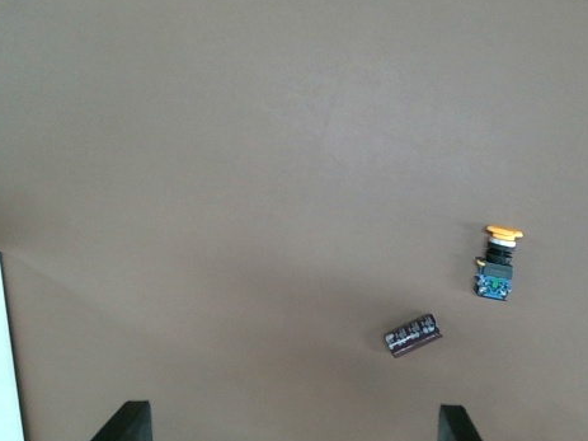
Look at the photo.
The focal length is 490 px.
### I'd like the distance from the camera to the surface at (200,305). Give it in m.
0.612 m or so.

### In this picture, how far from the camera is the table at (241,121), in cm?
That's 58.9 cm.

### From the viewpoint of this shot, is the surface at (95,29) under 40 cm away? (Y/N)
N

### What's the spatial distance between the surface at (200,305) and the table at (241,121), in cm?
Straight line: 22.9 cm.

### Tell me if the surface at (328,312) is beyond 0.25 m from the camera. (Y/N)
Y

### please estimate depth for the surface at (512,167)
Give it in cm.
Somewhere near 54.2 cm.

